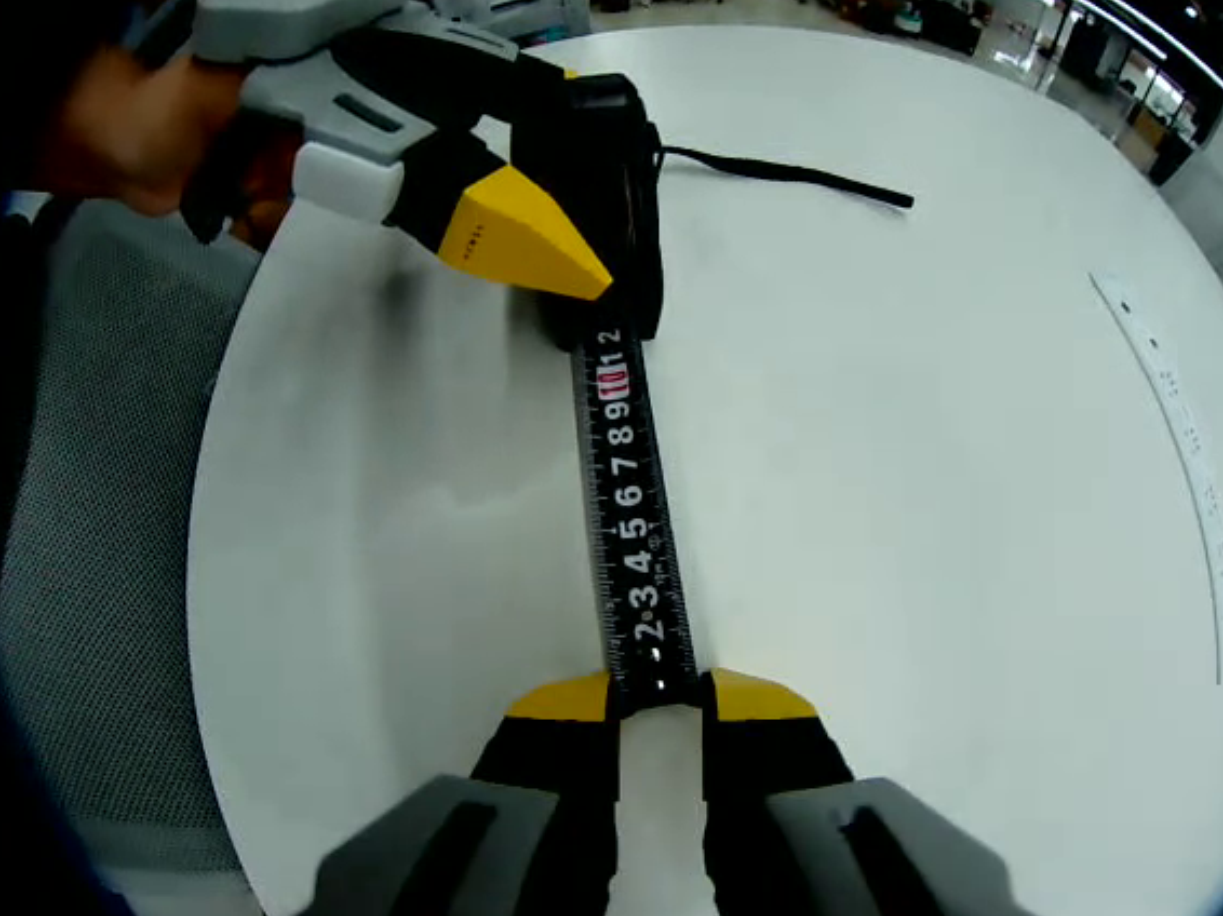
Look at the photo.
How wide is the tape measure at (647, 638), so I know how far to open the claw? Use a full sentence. The real width of the tape measure at (647, 638) is roughly 0.023 m.
